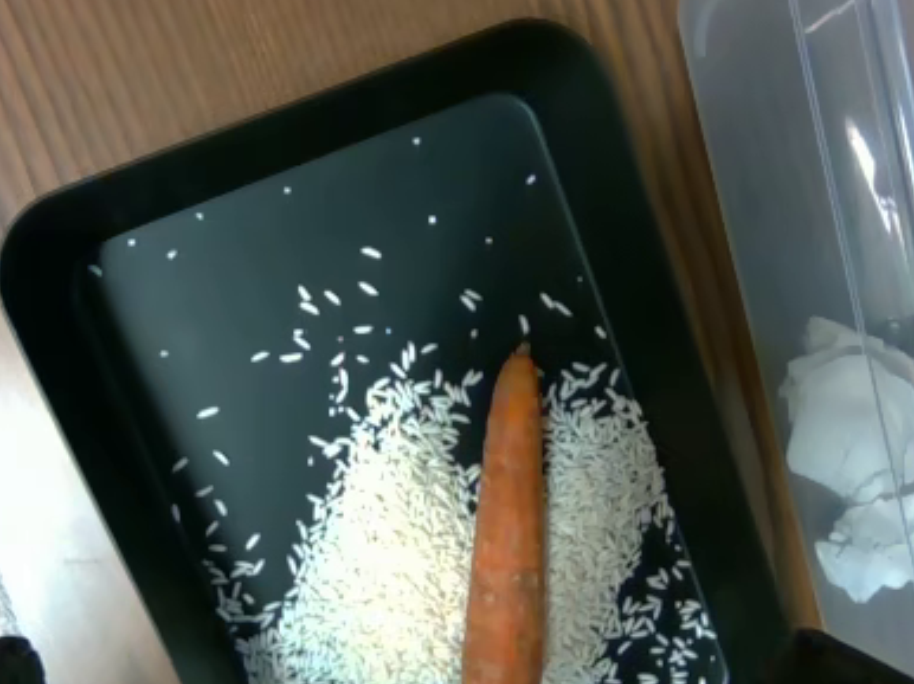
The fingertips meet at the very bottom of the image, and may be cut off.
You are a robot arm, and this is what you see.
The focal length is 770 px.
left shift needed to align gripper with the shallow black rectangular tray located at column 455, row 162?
No.
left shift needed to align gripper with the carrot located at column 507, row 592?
No.
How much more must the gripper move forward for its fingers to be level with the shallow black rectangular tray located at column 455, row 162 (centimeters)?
20.1cm.
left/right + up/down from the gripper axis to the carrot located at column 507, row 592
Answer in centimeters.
Right 3.6cm, down 9.7cm.
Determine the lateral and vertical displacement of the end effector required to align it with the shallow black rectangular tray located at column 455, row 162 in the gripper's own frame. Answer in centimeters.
Right 1.9cm, up 3.1cm.
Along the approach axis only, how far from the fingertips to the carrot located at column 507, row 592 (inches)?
5.2in.
